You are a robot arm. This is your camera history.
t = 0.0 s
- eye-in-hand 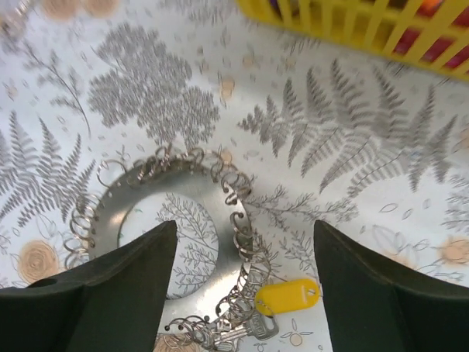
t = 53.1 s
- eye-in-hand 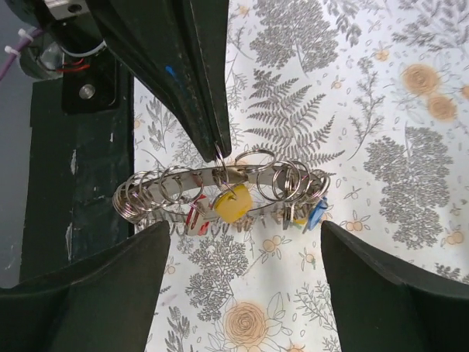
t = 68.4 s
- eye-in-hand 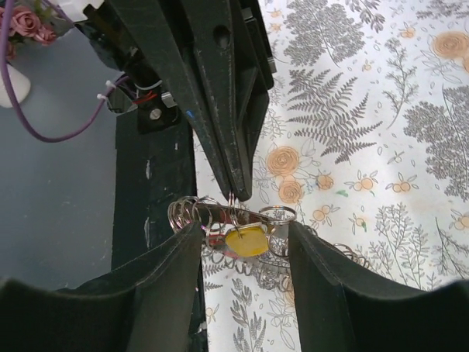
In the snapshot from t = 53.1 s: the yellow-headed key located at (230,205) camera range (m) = 0.172
